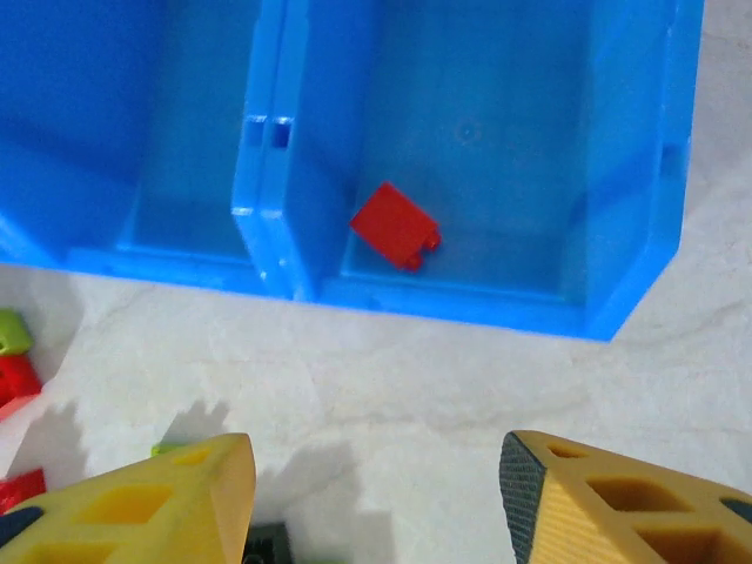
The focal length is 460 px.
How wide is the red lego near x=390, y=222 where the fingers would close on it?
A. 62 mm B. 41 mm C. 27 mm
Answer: B
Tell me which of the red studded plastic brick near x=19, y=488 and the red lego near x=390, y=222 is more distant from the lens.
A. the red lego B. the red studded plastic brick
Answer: B
